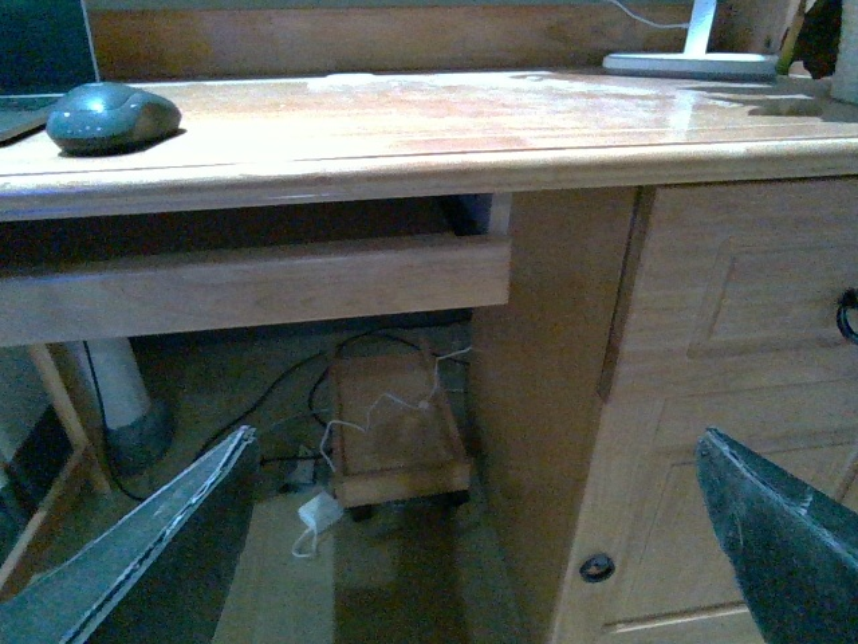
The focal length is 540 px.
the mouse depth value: 323 millimetres
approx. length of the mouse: 79 millimetres
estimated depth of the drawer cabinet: 476 millimetres
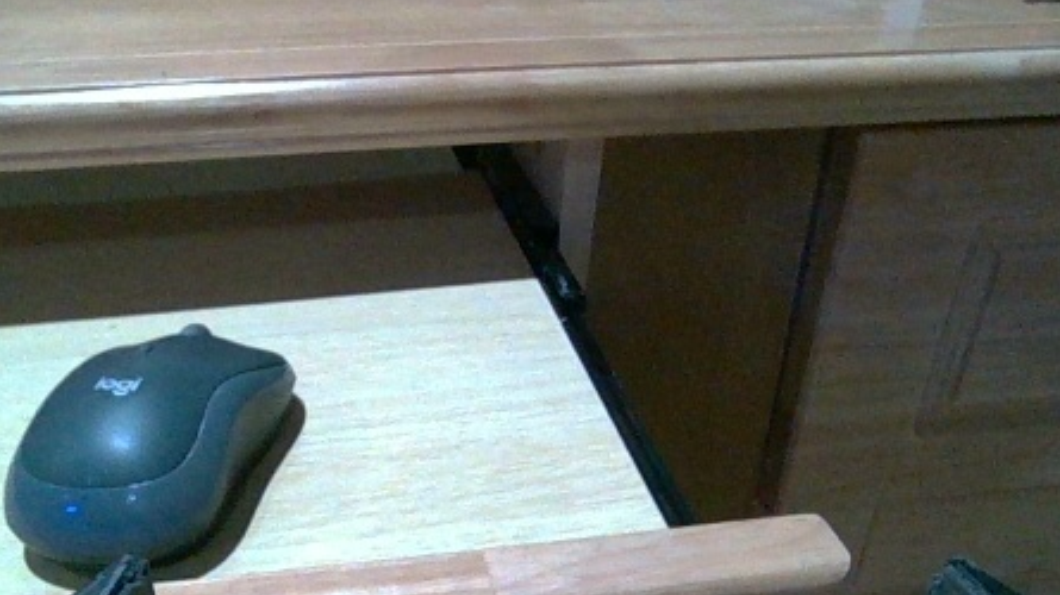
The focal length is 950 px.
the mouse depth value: 217 millimetres
